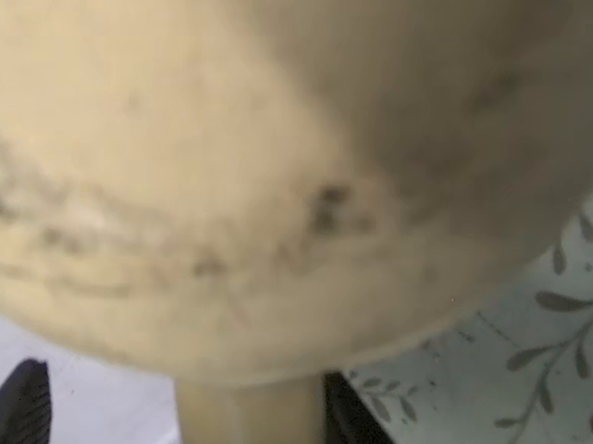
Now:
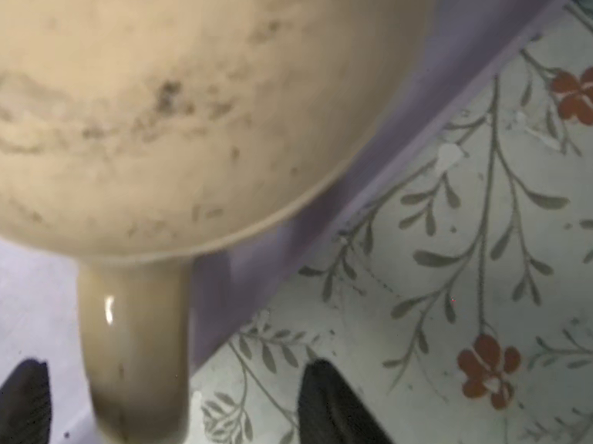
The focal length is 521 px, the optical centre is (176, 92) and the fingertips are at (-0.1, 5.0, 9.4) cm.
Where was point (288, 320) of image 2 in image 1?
[379, 367]
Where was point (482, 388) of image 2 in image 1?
out of view
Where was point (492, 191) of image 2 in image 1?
out of view
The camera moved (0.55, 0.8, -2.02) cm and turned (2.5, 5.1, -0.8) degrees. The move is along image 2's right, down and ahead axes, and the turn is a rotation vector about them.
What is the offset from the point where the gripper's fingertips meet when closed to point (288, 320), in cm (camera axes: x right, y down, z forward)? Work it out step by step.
Same point in image 1: (379, 367)
Lens distortion: small
With the camera's turn undone = (379, 367) rotated by (-2.5, -5.1, 0.8) degrees = (327, 390)
Parallax in y = 390 - 320 = 70 px
Pixels from centre = 390 - 92 = 298 px
Depth = (focal length · move down - pixels from centre · move ahead) / parallax = (521 · 0.8 - 298 · (-2.02)) / 70 = (416.8 - (-601.96)) / 70 = 1018.76 / 70 = 14.6 cm
Right of the camera ≈ 3.2 cm
Down from the camera ≈ 6.0 cm
Offset = (right, down, depth) - fingertips = (3.2, 6.0, 14.6) - (-0.1, 5.0, 9.4) = (3.3, 1.0, 5.2) cm
Between the fingers? no
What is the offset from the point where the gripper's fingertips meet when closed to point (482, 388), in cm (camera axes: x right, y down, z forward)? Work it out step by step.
Same point in image 1: out of view, so can't triangulate
Depth by eye ≈ 14.5 cm
Right of the camera ≈ 8.6 cm
Down from the camera ≈ 7.7 cm
Offset = (right, down, depth) - fingertips = (8.6, 7.7, 14.5) - (-0.1, 5.0, 9.4) = (8.7, 2.7, 5.1) cm
Between the fingers? no
